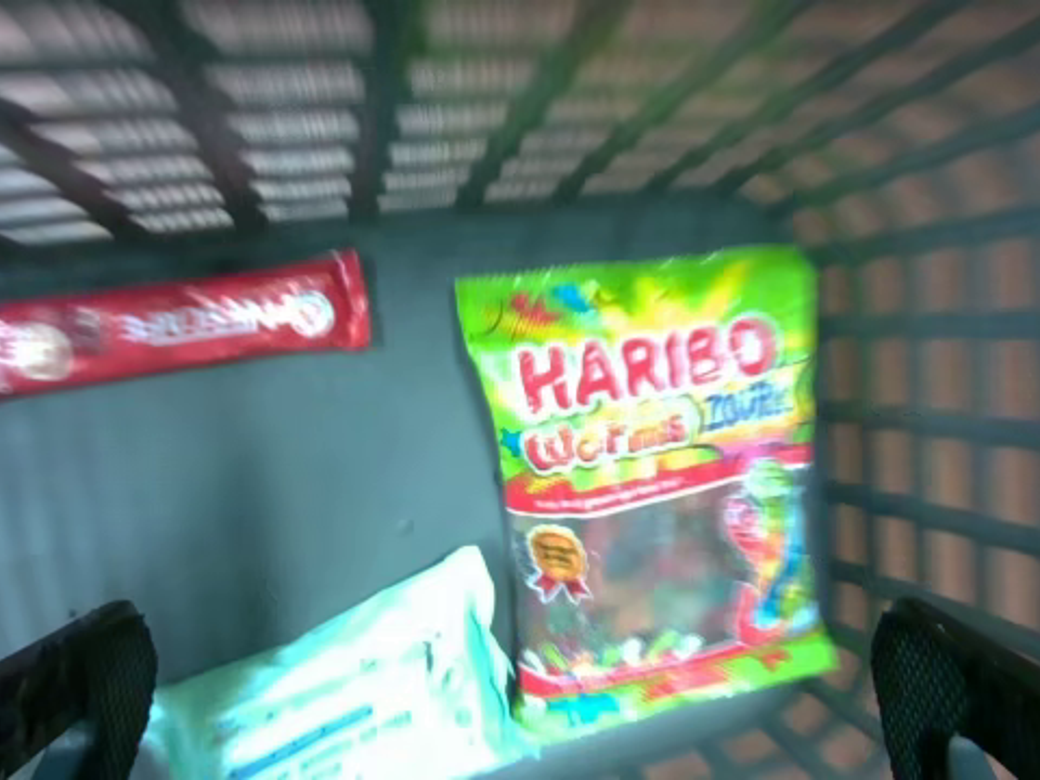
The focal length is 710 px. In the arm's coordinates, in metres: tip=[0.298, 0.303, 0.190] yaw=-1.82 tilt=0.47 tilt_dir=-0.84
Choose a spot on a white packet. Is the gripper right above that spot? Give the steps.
White packet: at (365, 672)
Spot straight below the gripper: (387, 451)
Error right in the image ≈ -0.009 m
Error up in the image ≈ -0.077 m
Image right, in the arm's axes = (cos(yaw), sin(yaw)) = (cos(-1.82), sin(-1.82)) = (-0.247, -0.969)
Image up, in the arm's axes = (-sin(yaw), cos(yaw)) = (0.969, -0.247)
Move = error right × image right + error up × image up = -0.009 × (-0.247, -0.969) + (-0.077) × (0.969, -0.247) = (-0.072, 0.028) m
New position = tip + move = (0.298, 0.303) + (-0.072, 0.028) = (0.226, 0.331) m
Distance to move = √((-0.072)² + 0.028²) = 0.077 m
Lined up (within 0.02 m)? 0.077 ≥ 0.02, so no
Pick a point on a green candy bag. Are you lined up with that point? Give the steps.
Green candy bag: at (657, 477)
Spot straight below the gripper: (387, 451)
Error right in the image ≈ 0.097 m
Error up in the image ≈ -0.009 m
Image right, in the arm's axes = (cos(yaw), sin(yaw)) = (cos(-1.82), sin(-1.82)) = (-0.247, -0.969)
Image up, in the arm's axes = (-sin(yaw), cos(yaw)) = (0.969, -0.247)
Move = error right × image right + error up × image up = 0.097 × (-0.247, -0.969) + (-0.009) × (0.969, -0.247) = (-0.033, -0.092) m
New position = tip + move = (0.298, 0.303) + (-0.033, -0.092) = (0.265, 0.211) m
Distance to move = √((-0.033)² + (-0.092)²) = 0.098 m
Lined up (within 0.02 m)? 0.098 ≥ 0.02, so no
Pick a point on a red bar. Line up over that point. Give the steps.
Red bar: at (107, 336)
Spot straight below the gripper: (387, 451)
Error right in the image ≈ -0.089 m
Error up in the image ≈ 0.041 m
Image right, in the arm's axes = (cos(yaw), sin(yaw)) = (cos(-1.82), sin(-1.82)) = (-0.247, -0.969)
Image up, in the arm's axes = (-sin(yaw), cos(yaw)) = (0.969, -0.247)
Move = error right × image right + error up × image up = -0.089 × (-0.247, -0.969) + 0.041 × (0.969, -0.247) = (0.062, 0.076) m
New position = tip + move = (0.298, 0.303) + (0.062, 0.076) = (0.360, 0.379) m
Distance to move = √(0.062² + 0.076²) = 0.098 m
Lined up before the move (within 0.02 m)? 0.098 ≥ 0.02, so no
